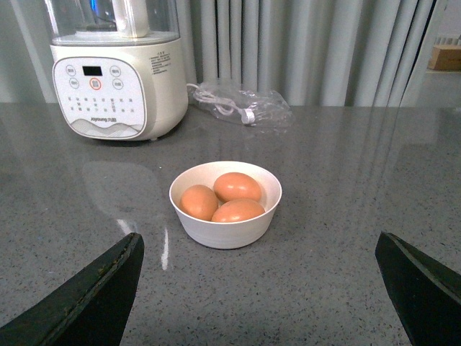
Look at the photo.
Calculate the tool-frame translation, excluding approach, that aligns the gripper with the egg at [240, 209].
right 0.1 cm; down 9.8 cm
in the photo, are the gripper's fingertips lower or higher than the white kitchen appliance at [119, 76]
lower
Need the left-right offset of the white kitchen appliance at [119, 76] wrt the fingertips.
left 18.0 cm
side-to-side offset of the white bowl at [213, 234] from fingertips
left 2.5 cm
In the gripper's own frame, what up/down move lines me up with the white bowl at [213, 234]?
down 11.3 cm
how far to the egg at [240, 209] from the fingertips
17.9 cm
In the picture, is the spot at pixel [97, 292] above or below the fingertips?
below
